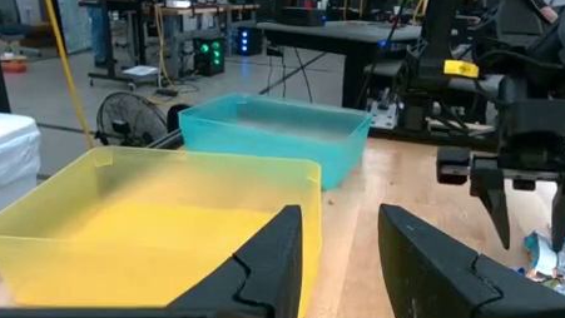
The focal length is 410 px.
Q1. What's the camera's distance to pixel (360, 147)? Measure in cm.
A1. 63.4cm

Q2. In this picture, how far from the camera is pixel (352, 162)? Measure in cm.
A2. 61.6cm

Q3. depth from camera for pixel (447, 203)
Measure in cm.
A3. 53.0cm

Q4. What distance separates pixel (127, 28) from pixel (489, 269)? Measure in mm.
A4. 5145mm

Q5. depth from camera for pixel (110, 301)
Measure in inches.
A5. 12.8in

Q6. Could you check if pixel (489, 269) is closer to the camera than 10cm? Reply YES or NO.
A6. YES

